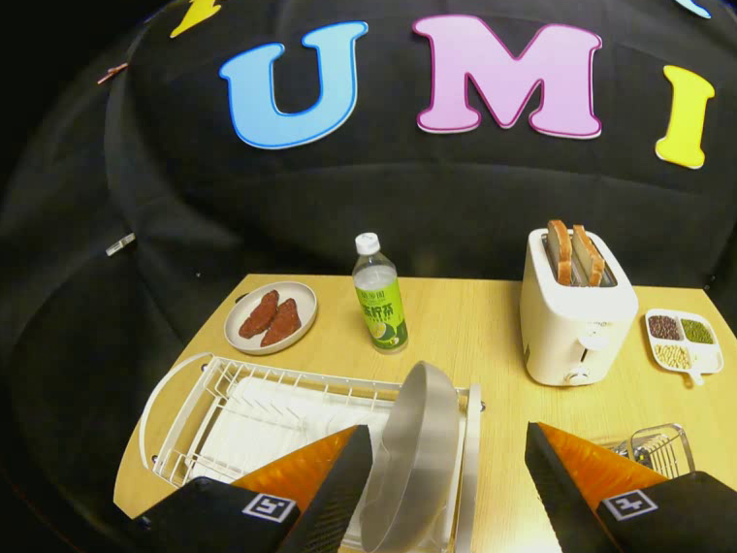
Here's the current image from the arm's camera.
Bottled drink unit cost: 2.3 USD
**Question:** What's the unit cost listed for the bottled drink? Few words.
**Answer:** 2.3 USD

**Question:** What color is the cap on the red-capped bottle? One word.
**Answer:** White

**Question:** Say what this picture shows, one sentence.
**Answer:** A two-fingered gripper reaches over a wooden table holding a toaster with bread, a bottled drink, a plate of food and a dish rack, against a black cloth backdrop.

**Question:** What's the camera's distance to the white toaster located at [574, 319]? Answer in inches. Return JSON.
**Answer:** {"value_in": 11.1}

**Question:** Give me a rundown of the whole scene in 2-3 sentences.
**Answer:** A light wood table stands in front of black fabric with large colorful letters on it. On the table are a plate with two reddish-brown pieces of food, a green-labeled bottle, a white toaster with bread in it, a divided dish of beans, a white dish rack and a small wire basket. Two black and orange gripper fingers with square markers come in from the bottom, near a grey round item standing in the rack.

**Question:** how far away is the spot at pixel [356, 121] from the camera in this shot
Answer in inches. Return JSON.
**Answer:** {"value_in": 20.9}

